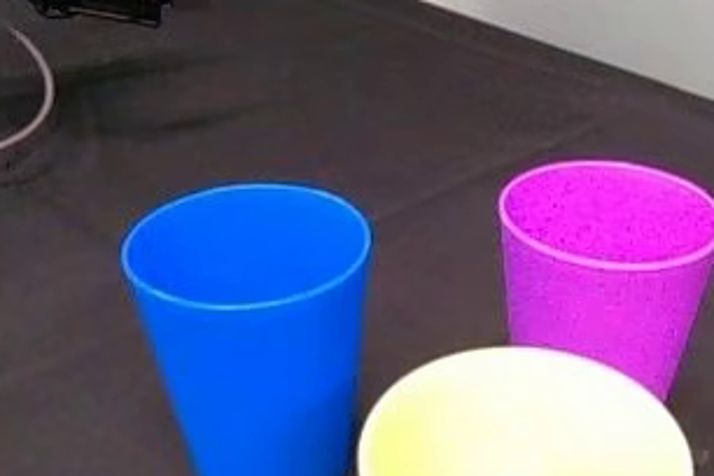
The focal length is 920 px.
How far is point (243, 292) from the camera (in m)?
0.28
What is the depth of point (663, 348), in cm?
25.7
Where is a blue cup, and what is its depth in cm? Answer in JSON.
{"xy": [246, 274], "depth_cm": 27.6}
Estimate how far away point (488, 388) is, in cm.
20.3
